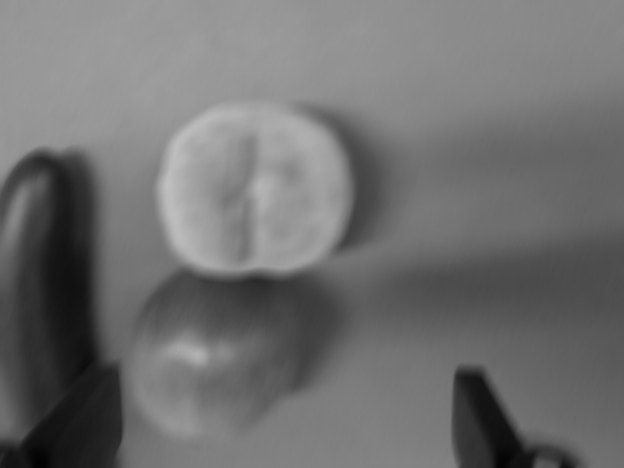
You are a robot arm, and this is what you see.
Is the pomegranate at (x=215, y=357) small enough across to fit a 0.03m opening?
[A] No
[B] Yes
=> [A]
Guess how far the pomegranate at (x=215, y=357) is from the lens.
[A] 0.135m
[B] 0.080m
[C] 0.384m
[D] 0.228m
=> [D]
